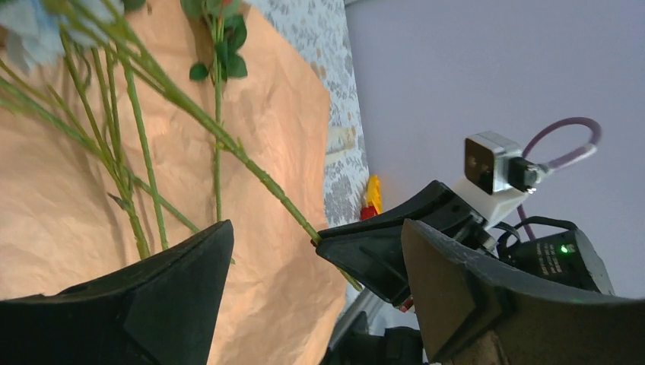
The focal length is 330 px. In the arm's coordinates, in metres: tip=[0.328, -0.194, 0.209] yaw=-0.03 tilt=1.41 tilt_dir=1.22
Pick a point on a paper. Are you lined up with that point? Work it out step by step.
Paper: at (65, 231)
Going straight down, the gripper lands at: (86, 251)
Offset right in the image ~ -0.017 m
Offset up in the image ~ 0.011 m
Image right, in the arm's axes = (cos(yaw), sin(yaw)) = (cos(-0.03), sin(-0.03)) = (1.000, -0.030)
Image up, in the arm's axes = (-sin(yaw), cos(yaw)) = (0.030, 1.000)
Move = offset right * image right + offset up * image up = -0.017 * (1.000, -0.030) + 0.011 * (0.030, 1.000) = (-0.017, 0.012) m
Target = tip + move = (0.328, -0.194) + (-0.017, 0.012) = (0.311, -0.182) m
Length of the move = sqrt((-0.017)**2 + 0.012**2) = 0.021 m
Lined up (within 0.02 m)? 0.021 >= 0.02, so no
